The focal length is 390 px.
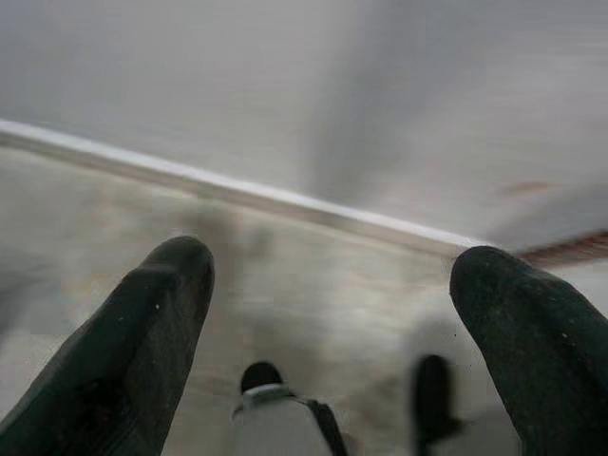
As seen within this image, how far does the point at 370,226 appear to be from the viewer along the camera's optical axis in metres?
0.640

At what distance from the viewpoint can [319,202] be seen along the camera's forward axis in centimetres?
61.0

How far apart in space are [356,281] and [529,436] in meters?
0.616

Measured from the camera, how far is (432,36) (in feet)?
0.751

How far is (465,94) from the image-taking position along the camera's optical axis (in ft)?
0.890

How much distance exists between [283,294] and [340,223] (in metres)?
0.159

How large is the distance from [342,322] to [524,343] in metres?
0.618

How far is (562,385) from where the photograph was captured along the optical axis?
0.063 m

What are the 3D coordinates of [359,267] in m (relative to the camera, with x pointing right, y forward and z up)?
(0.091, 0.689, -0.071)

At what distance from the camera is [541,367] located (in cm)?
6.8

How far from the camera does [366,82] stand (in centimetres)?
28.6

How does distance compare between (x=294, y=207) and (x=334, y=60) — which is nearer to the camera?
(x=334, y=60)

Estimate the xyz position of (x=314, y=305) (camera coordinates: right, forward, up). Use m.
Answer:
(0.011, 0.676, -0.136)

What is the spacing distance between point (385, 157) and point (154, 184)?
1.516 feet

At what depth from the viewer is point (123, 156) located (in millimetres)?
593

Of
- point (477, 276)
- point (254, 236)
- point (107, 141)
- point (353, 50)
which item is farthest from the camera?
point (254, 236)

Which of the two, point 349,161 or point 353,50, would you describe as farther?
point 349,161

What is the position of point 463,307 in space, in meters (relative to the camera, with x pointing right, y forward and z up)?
(0.039, 0.098, -0.020)

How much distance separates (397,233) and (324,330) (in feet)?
0.684

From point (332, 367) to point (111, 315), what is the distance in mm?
644

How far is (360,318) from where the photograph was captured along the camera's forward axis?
0.676 metres

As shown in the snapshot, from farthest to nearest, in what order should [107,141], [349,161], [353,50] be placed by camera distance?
[107,141]
[349,161]
[353,50]

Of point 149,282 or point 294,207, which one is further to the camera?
point 294,207
